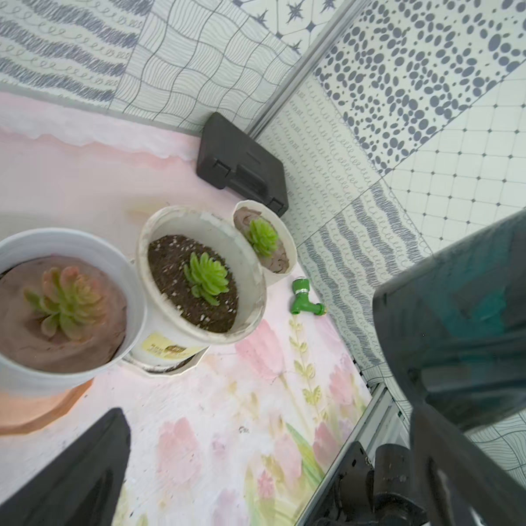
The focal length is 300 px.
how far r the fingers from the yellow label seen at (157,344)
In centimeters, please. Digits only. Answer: 27.2
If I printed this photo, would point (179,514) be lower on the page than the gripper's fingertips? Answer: yes
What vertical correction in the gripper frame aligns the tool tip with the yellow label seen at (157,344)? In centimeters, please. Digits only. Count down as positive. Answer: 14.5
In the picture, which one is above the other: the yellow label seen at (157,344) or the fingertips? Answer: the yellow label seen at (157,344)
